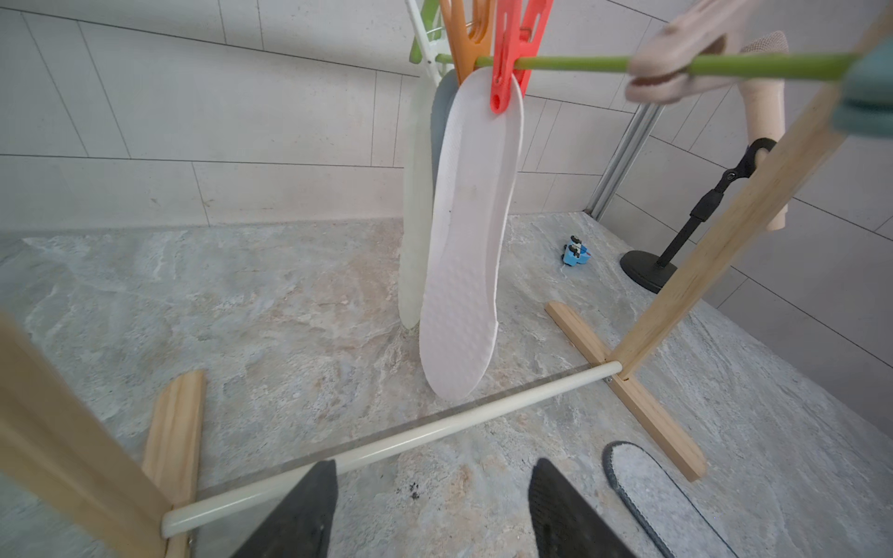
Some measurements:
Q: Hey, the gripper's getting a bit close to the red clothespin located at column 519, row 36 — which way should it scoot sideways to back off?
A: left
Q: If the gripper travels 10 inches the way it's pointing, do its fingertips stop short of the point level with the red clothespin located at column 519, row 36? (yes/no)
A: no
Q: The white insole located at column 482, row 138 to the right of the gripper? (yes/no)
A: yes
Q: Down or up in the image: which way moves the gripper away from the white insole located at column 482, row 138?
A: down
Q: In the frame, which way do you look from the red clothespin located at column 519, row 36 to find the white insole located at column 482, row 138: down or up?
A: down
